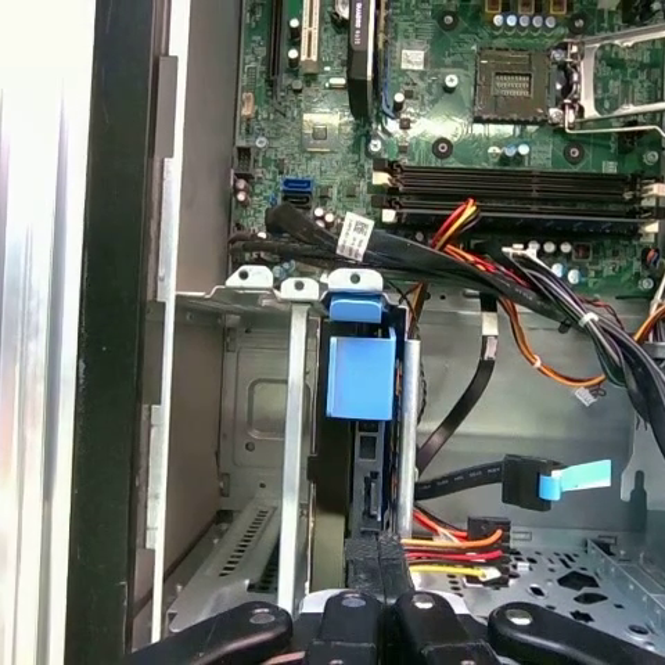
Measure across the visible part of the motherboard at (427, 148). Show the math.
True size ≈ 24.2 cm
Edge pixels: (236, 148), (662, 148)
Apparent size = 662 - 236 = 426 px
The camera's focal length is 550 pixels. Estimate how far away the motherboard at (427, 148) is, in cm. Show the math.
Distance = focal length × true size / apparent size = 550 × 24.2 / 426 = 31.2 cm
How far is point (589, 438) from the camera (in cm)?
32.8
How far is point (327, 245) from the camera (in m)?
0.253
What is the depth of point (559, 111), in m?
0.312
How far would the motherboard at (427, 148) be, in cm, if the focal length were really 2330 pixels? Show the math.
Distance = focal length × true size / apparent size = 2330 × 24.2 / 426 = 132.4 cm
